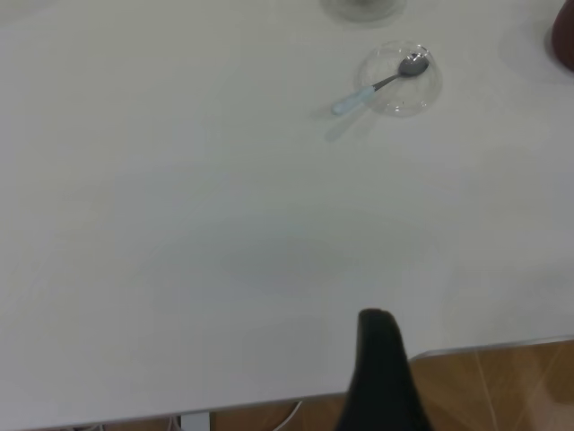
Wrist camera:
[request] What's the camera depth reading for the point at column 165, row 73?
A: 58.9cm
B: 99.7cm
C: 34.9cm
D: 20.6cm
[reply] A
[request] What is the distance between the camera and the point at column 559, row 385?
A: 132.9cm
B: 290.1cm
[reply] A
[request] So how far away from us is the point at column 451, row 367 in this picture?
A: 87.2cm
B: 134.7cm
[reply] B
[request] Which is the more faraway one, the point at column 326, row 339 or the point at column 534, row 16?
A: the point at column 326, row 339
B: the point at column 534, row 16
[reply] B
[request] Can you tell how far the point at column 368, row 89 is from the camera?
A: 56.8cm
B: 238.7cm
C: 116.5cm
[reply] A
